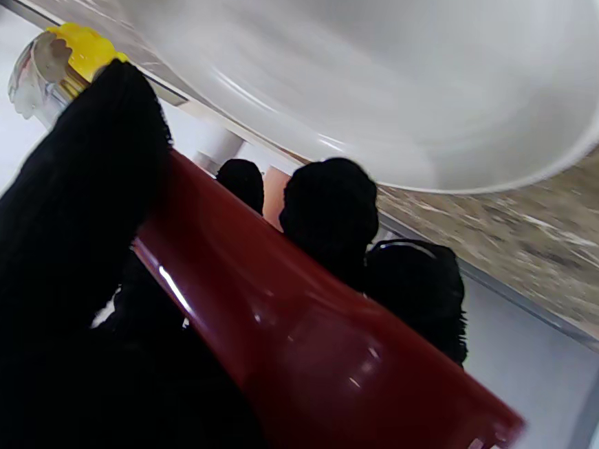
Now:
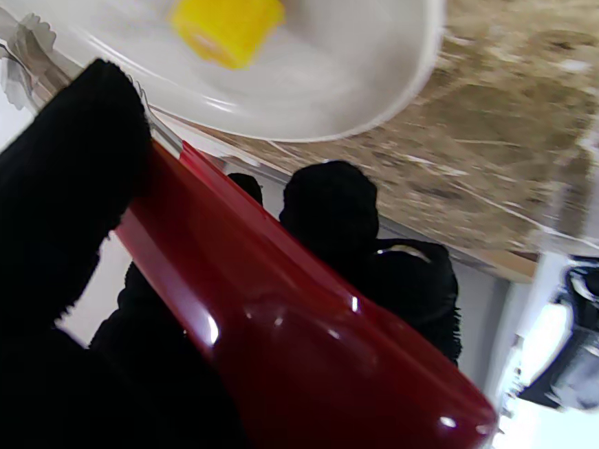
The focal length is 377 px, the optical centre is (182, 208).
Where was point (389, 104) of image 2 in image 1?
[526, 171]
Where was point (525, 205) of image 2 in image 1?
out of view
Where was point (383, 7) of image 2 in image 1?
[537, 79]
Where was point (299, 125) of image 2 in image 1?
[412, 173]
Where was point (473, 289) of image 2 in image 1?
[574, 365]
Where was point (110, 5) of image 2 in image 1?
[239, 41]
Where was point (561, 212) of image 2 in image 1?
out of view
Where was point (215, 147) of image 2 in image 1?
hidden
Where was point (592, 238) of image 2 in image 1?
out of view
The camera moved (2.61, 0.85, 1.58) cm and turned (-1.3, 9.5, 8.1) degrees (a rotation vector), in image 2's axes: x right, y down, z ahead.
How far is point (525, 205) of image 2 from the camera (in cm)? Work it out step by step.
Same point in image 1: out of view, so can't triangulate
Depth ≈ 30.8 cm
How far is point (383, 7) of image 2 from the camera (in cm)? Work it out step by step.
Same point in image 1: (537, 79)
Lens distortion: too large to triangulate
Depth ≈ 15.4 cm
